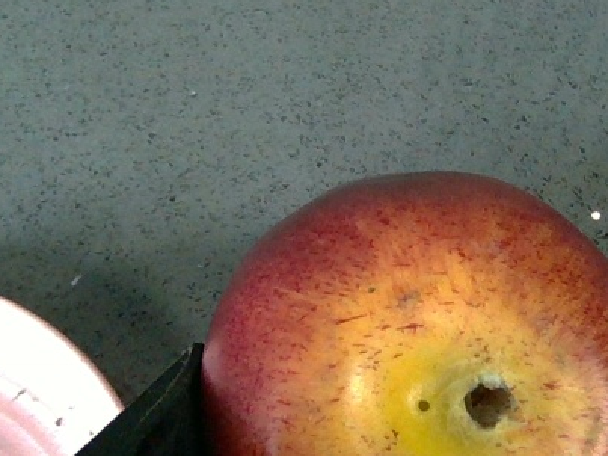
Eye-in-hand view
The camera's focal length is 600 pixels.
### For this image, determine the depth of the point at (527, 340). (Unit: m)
0.076 m

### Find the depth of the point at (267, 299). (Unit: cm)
8.5 cm

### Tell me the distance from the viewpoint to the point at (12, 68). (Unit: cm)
30.8 cm

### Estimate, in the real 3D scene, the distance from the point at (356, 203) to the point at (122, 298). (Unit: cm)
17.0 cm

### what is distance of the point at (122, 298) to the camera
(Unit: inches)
9.3 in

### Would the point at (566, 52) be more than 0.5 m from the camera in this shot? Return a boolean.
false

